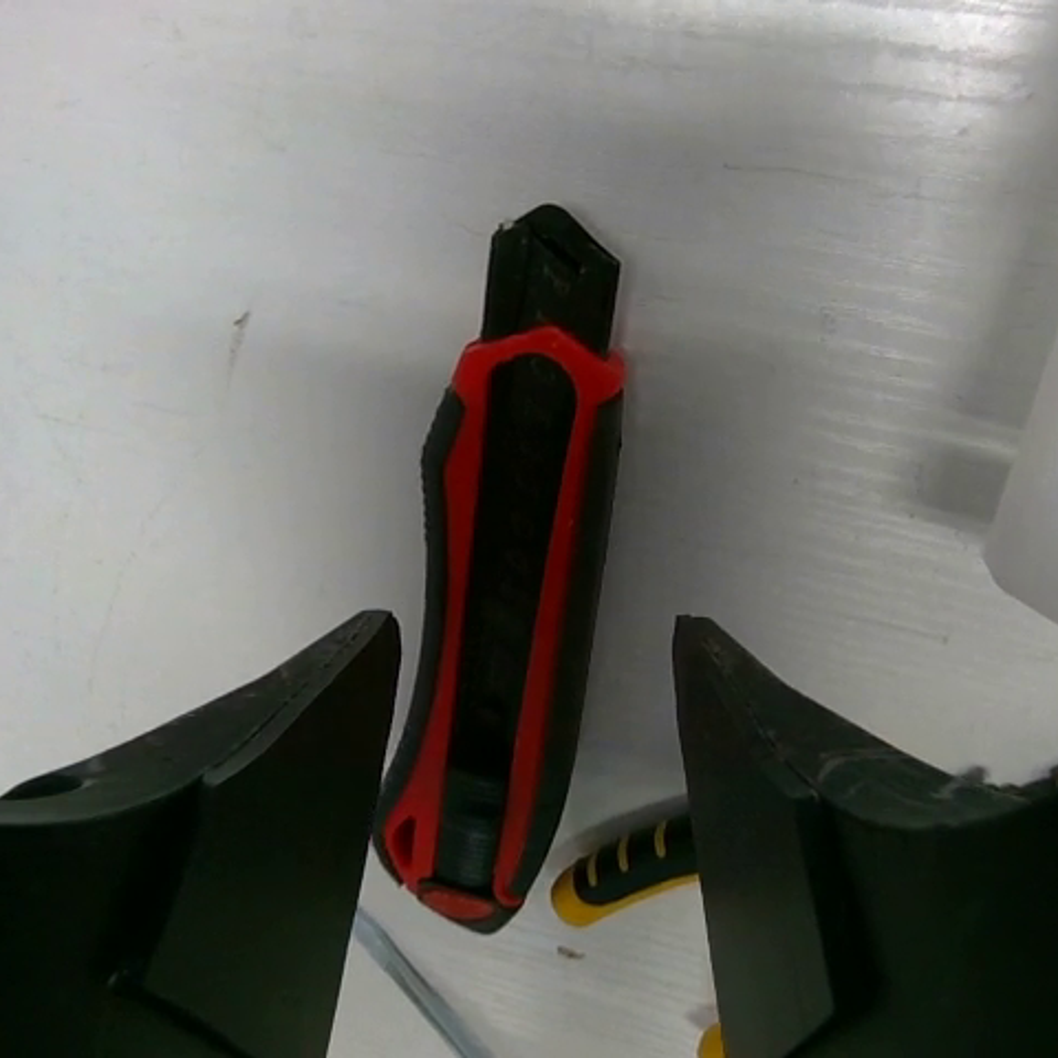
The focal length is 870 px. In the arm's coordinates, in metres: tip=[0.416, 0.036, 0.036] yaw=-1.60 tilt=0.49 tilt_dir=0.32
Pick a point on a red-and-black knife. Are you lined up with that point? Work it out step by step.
Red-and-black knife: pixel (510, 618)
Going straight down, the gripper lands at: (537, 623)
Error right in the image ≈ -0.005 m
Error up in the image ≈ 0.000 m
Image right, in the arm's axes = (cos(yaw), sin(yaw)) = (cos(-1.60), sin(-1.60)) = (-0.029, -1.000)
Image up, in the arm's axes = (-sin(yaw), cos(yaw)) = (1.000, -0.029)
Move = error right · image right + error up · image up = -0.005 · (-0.029, -1.000) + 0.000 · (1.000, -0.029) = (0.000, 0.005) m
Target = tip + move = (0.416, 0.036) + (0.000, 0.005) = (0.416, 0.041) m
Length of the move = √(0.000² + 0.005²) = 0.005 m
Lined up (within 0.02 m)? 0.005 < 0.02, so yes
